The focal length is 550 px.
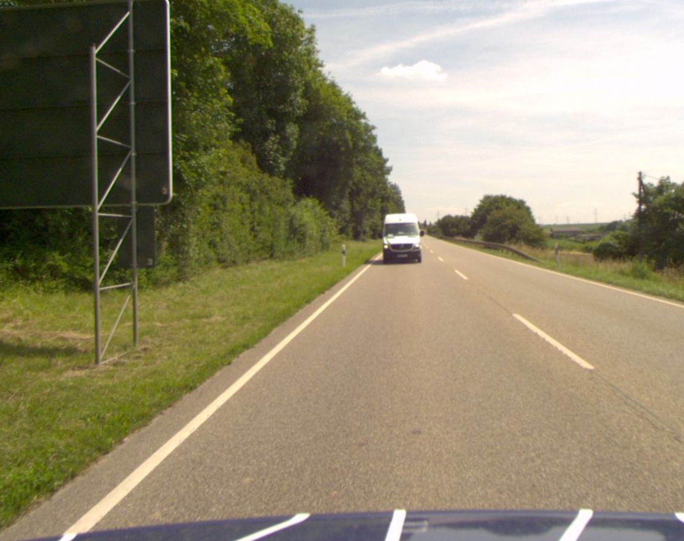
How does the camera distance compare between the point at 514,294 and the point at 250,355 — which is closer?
the point at 250,355

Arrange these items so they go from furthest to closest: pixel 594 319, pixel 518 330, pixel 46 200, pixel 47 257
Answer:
pixel 47 257
pixel 594 319
pixel 518 330
pixel 46 200

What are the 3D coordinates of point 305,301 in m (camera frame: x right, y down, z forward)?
(-0.80, 0.71, 13.49)

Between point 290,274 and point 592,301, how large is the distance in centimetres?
1217

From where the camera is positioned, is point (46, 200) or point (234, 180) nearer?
point (46, 200)

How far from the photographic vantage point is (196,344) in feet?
30.0

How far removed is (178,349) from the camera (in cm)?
869

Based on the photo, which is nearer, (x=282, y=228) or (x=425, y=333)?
(x=425, y=333)

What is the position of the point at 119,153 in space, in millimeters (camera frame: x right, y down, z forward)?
(-3164, -1719, 8308)

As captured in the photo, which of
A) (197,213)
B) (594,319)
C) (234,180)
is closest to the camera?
(594,319)

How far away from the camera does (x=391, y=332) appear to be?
9402 millimetres

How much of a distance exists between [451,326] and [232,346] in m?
3.74

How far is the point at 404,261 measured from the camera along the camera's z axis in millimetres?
29970

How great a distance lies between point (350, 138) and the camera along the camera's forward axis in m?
43.7

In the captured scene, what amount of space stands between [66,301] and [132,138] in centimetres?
539

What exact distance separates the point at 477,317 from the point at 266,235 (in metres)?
15.9

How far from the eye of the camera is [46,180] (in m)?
8.61

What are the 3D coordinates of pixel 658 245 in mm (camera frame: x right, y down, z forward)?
(29866, -2338, 48571)

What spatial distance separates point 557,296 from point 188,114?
11454mm

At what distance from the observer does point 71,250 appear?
1285 centimetres

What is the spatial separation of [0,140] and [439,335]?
7.32m

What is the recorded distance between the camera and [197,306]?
13.5 meters

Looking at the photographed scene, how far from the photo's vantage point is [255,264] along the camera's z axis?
24.5 meters
